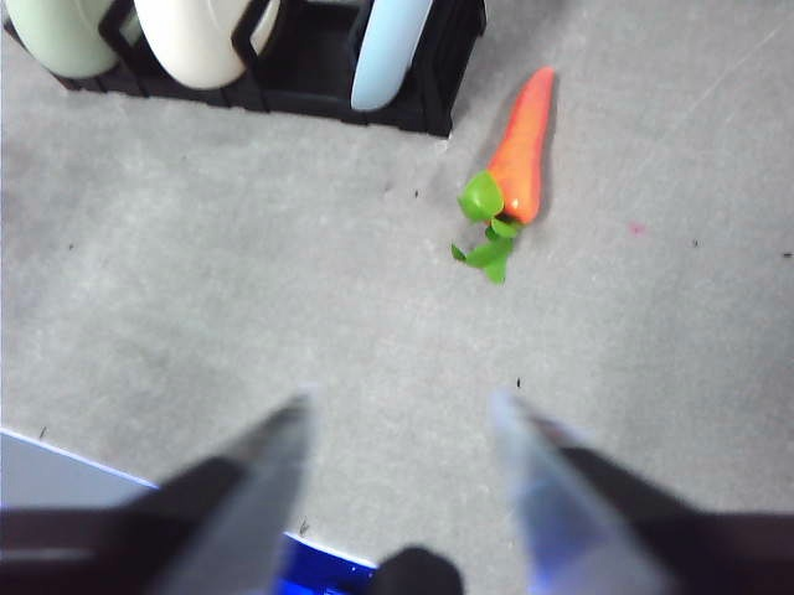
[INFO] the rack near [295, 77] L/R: Left
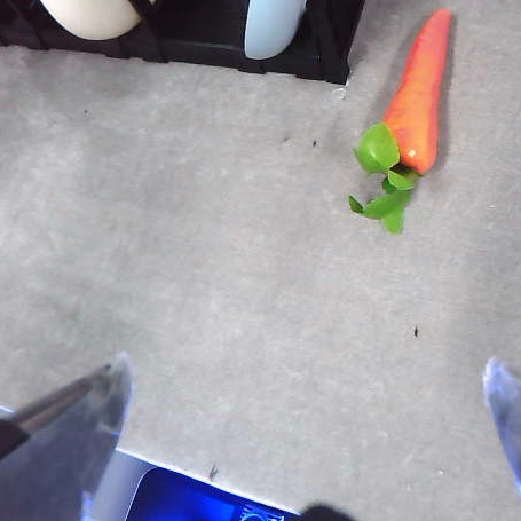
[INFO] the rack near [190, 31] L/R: Left
